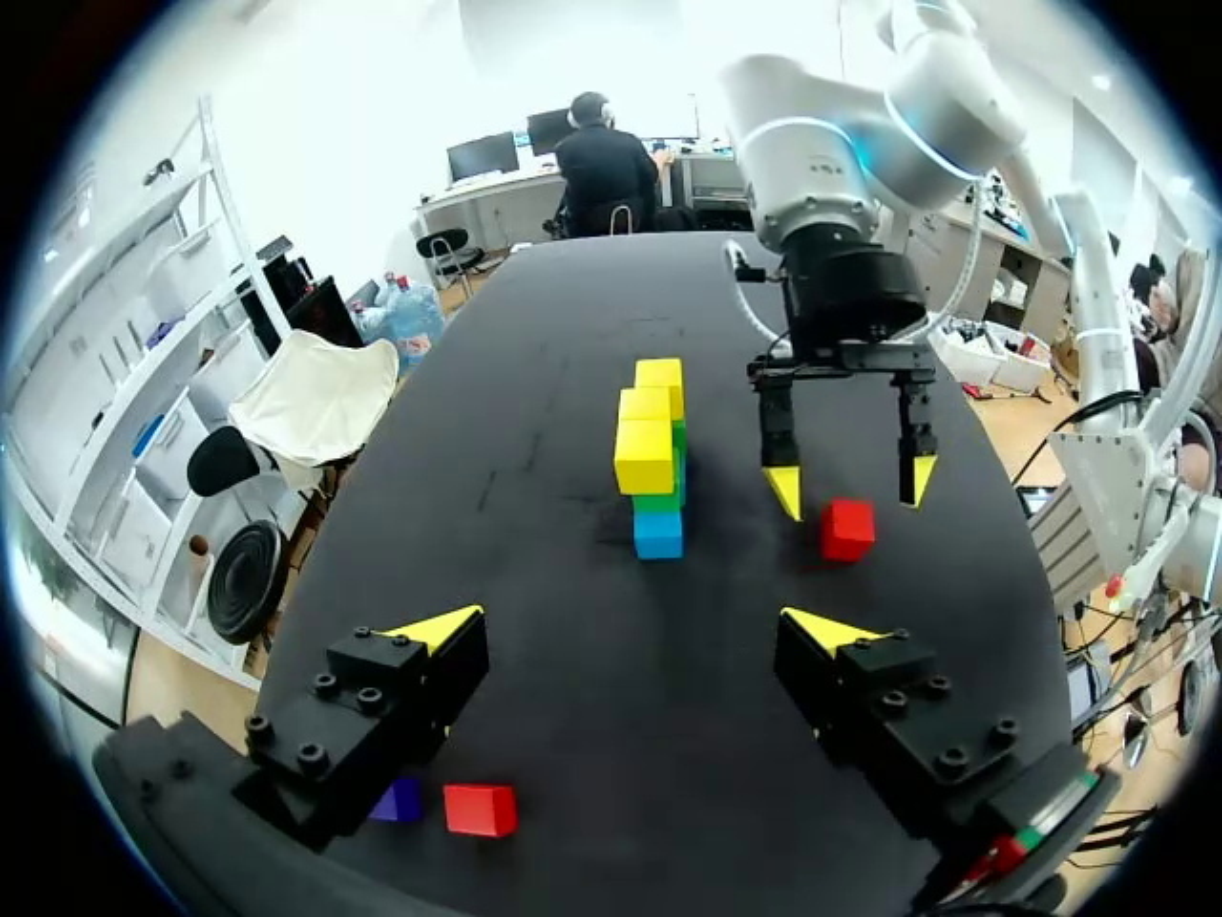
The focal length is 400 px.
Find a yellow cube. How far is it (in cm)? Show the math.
Location: (642, 440)
Edge pixels: (643, 421), (643, 493)
Span in the image = 493 − 421 = 72 px
Real span ≈ 4.1 cm
Depth = focal length × real span / span in the image = 400 × 4.1 / 72 = 22.8 cm
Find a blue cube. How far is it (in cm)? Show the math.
Location: (655, 530)
Edge pixels: (634, 534), (682, 534)
Span in the image = 682 − 634 = 48 px
Real span ≈ 3.0 cm
Depth = focal length × real span / span in the image = 400 × 3.0 / 48 = 25.0 cm
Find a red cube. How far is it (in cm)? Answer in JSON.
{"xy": [846, 516], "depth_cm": 23.9}
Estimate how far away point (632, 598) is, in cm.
25.5
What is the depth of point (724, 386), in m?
0.38
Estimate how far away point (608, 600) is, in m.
0.26
